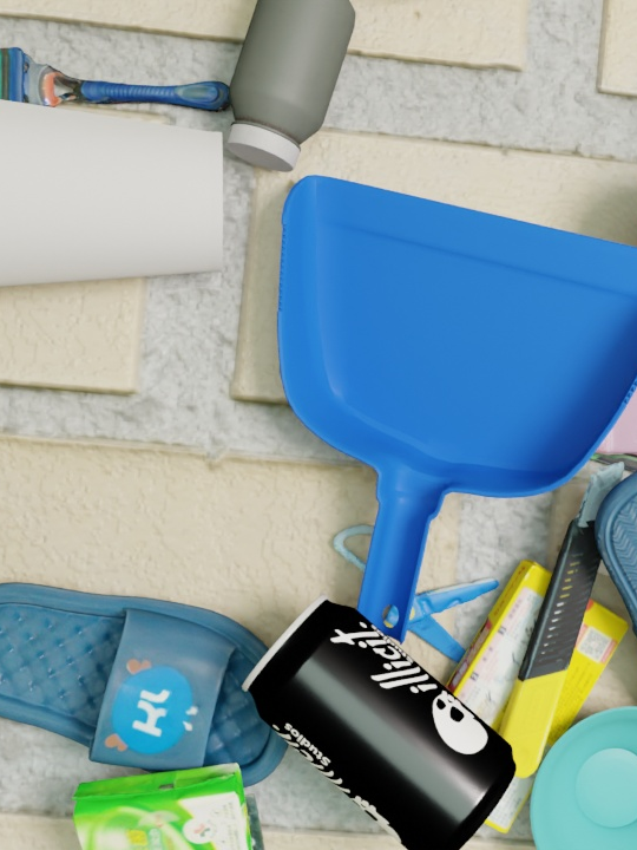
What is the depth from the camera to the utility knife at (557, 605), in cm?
64.8
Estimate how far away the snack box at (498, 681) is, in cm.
66.9
